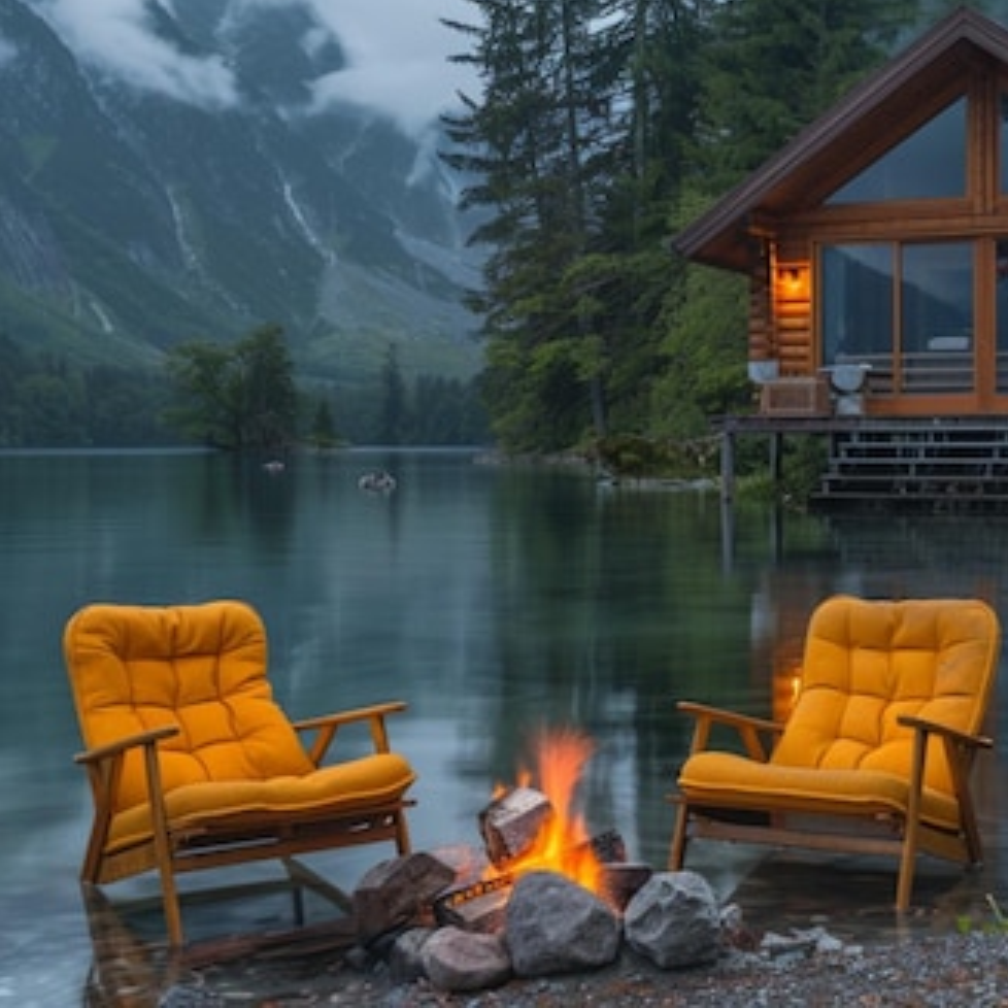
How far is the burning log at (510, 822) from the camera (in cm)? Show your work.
Opposite edges: (485, 853), (546, 796)
True size: about 30.1 cm
Size in pixels = sqrt((546 - 485)^2 + (853 - 796)^2) = 83 px
Focal length: about 1570 px
Depth = focal length * true size / size in pixels = 1570 * 30.1 / 83 = 569.4 cm
